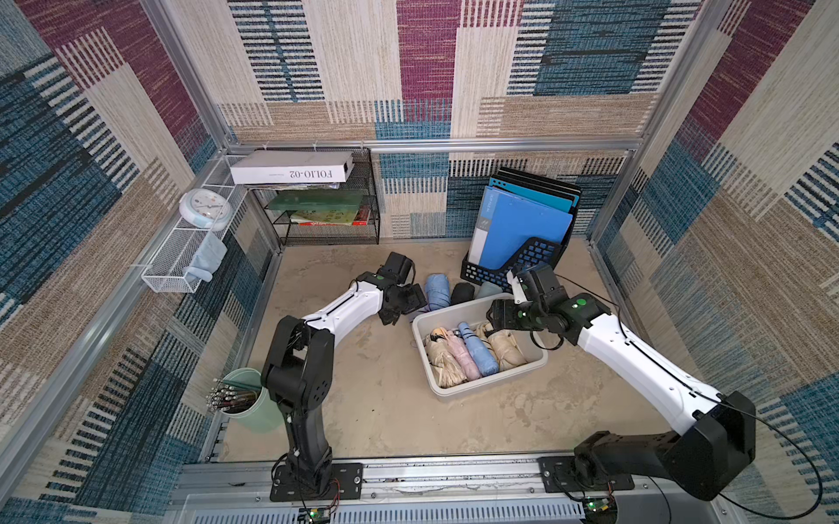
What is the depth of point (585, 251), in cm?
121.2
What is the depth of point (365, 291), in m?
0.65
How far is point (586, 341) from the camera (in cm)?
53.5
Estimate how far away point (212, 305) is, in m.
0.89
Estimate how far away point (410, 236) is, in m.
1.26
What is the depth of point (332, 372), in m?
0.54
